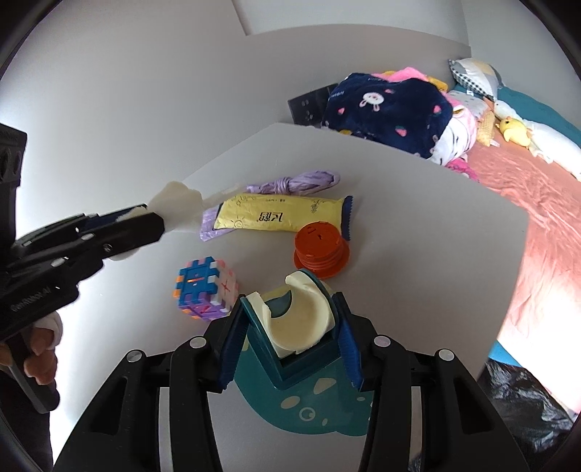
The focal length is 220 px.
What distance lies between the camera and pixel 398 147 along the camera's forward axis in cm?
35.7

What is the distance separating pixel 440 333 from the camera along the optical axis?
12.2cm

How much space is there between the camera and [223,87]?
0.333 m

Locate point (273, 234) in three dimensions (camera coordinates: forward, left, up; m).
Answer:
(0.224, 0.017, 0.010)

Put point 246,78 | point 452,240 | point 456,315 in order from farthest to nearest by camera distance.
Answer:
point 246,78 → point 452,240 → point 456,315

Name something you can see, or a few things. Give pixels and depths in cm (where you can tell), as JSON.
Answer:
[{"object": "orange ribbed cap", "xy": [320, 251], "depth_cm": 15.6}, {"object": "yellow wrapper", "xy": [280, 216], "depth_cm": 20.9}, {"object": "cream cradle", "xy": [298, 323], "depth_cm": 8.7}, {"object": "black trash bag", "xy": [527, 399]}, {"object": "knotted purple plastic bag", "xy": [291, 182], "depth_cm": 22.7}, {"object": "colourful puzzle cube", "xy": [203, 287], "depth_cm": 15.6}]

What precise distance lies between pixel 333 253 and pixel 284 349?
0.088 m

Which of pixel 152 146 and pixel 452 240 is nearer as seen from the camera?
pixel 452 240

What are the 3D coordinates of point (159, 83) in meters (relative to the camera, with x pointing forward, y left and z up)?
(0.258, 0.225, 0.276)

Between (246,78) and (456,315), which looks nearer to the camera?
(456,315)

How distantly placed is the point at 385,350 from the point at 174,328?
19.1 centimetres

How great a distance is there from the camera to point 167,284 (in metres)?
0.224

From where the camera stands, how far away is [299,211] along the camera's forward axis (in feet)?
0.673

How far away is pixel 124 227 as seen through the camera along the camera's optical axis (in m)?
0.097

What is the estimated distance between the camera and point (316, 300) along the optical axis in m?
0.089

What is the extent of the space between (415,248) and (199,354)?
176mm

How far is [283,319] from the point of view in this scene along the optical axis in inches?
3.37

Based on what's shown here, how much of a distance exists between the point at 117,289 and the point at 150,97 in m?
0.317
